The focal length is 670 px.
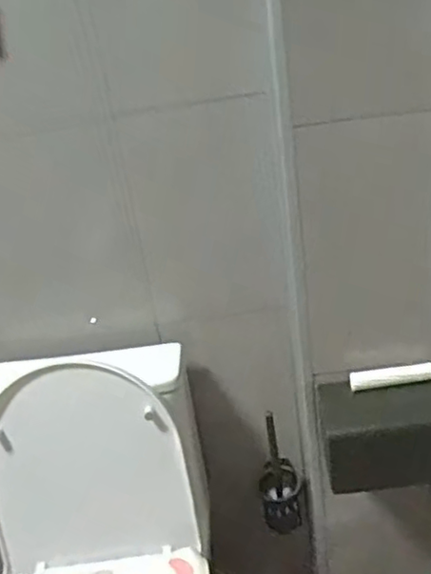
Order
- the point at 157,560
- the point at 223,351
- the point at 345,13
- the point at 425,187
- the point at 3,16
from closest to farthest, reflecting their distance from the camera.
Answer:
the point at 345,13 < the point at 425,187 < the point at 3,16 < the point at 157,560 < the point at 223,351

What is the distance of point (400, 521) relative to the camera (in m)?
1.23

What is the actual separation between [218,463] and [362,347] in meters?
0.63

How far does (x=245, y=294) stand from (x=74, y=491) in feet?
1.81

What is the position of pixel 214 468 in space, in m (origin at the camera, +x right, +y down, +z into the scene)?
(-0.001, 0.416, 1.531)

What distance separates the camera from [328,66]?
838mm

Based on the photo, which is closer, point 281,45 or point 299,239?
point 281,45

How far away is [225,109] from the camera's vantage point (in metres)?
1.39

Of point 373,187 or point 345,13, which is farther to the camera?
point 373,187

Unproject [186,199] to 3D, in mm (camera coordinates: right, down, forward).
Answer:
(-60, -183, 1393)

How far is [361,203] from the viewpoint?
0.95m

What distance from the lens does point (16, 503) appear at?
119.9 centimetres

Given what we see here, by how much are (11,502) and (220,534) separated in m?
0.56

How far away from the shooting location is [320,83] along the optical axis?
84.7 cm

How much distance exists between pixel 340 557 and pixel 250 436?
15.21 inches

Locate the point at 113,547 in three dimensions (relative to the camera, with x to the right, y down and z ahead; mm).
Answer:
(-183, 471, 1211)

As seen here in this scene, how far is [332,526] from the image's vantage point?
123.4 cm

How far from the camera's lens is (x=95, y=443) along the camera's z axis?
4.010ft

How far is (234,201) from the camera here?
56.78 inches

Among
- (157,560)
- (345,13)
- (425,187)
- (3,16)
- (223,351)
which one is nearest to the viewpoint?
(345,13)

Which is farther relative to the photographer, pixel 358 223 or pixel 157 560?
pixel 157 560

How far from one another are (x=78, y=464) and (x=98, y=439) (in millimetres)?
57

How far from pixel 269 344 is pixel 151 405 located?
466mm
